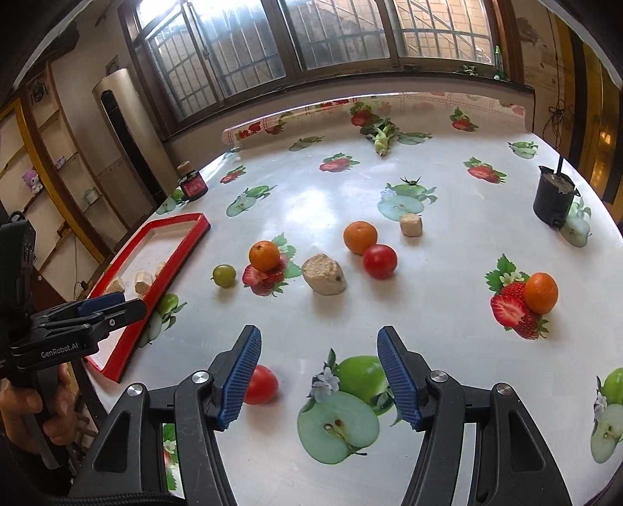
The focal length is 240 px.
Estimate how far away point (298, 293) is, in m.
0.239
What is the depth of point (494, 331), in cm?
15.6
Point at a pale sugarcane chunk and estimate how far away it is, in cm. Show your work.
Pixel: (323, 274)
Opposite edges: (313, 255), (333, 294)
Apparent size = sqrt((333 - 313)^2 + (294 - 255)^2) = 44 px
True size: about 4.1 cm
Distance from the camera = focal length * true size / apparent size = 240 * 4.1 / 44 = 22.4 cm
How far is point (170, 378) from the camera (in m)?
0.201
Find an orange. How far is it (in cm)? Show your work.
Pixel: (360, 234)
Opposite edges: (347, 246), (372, 225)
Apparent size = sqrt((372 - 347)^2 + (246 - 225)^2) = 33 px
True size: about 3.4 cm
Distance from the camera = focal length * true size / apparent size = 240 * 3.4 / 33 = 24.7 cm
